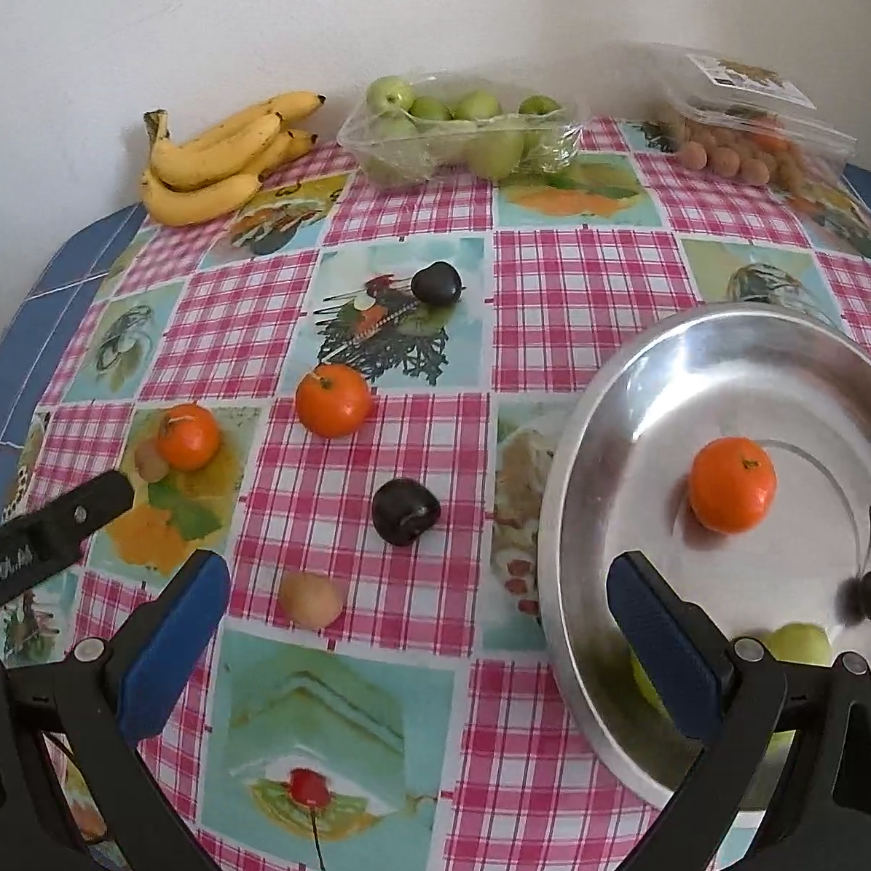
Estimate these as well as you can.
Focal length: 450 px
Prompt: How wide does the dark cherry at 407,509 measure? Give it in mm.
Response: about 27mm

Prompt: If you stretched a string from the dark cherry at 407,509 straight to the metal plate at 775,377, how long would it be? Give it in mm.
Response: about 202mm

